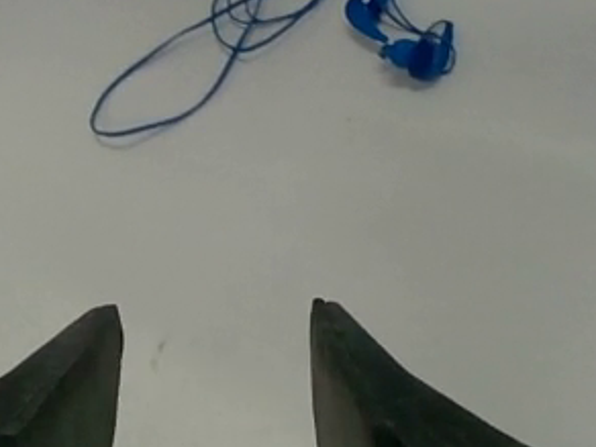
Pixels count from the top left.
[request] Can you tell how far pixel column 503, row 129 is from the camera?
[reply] About 31.3 cm
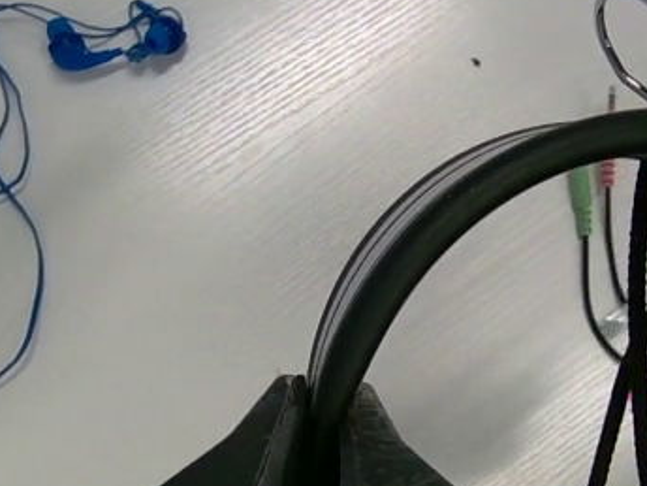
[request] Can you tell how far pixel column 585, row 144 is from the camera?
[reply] About 12.1 cm
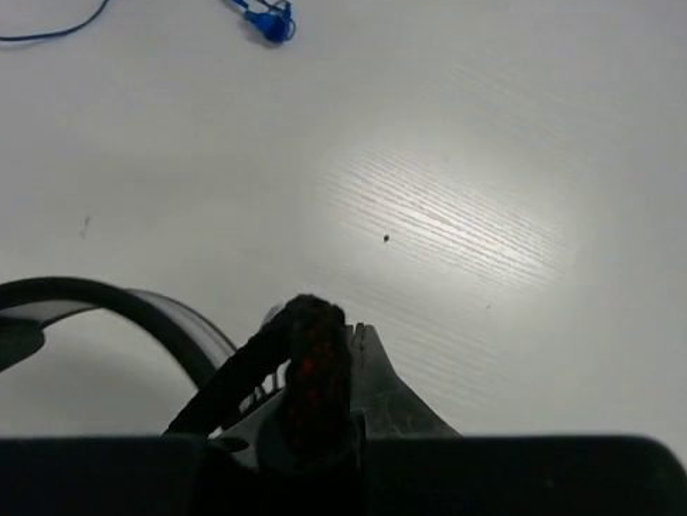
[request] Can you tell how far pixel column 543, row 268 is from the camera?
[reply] About 36.4 cm
